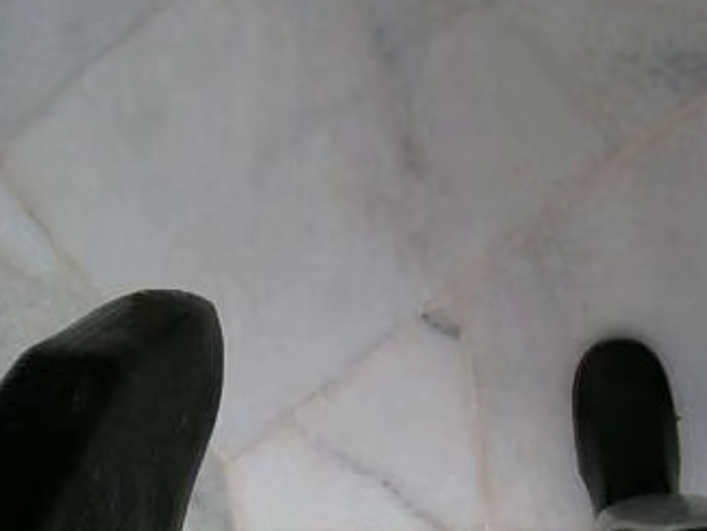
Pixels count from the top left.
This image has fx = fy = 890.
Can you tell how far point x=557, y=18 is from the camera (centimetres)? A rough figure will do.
63 cm
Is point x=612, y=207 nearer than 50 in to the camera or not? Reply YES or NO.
YES
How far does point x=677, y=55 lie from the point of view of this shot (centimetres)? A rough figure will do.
62 cm
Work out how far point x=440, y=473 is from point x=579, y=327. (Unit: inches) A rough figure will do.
6 in
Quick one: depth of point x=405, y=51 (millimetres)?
657 mm
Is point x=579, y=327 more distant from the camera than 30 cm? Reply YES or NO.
YES
